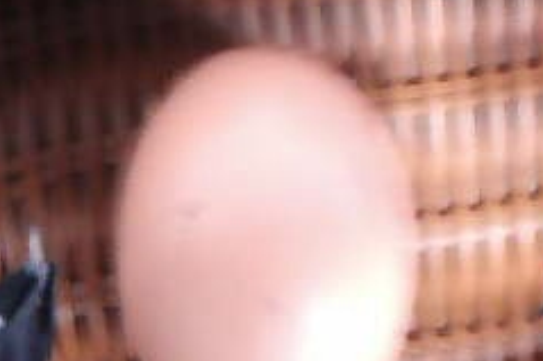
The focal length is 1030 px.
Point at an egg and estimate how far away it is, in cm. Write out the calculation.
Pixel: (266, 207)
Opposite edges: (117, 254), (414, 254)
Size in the image = 414 - 117 = 297 px
Real size ≈ 4.3 cm
Distance = focal length * real size / size in the image = 1030 * 4.3 / 297 = 14.9 cm
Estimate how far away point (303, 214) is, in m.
0.139
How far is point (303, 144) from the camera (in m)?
0.141
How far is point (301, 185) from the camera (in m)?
0.140
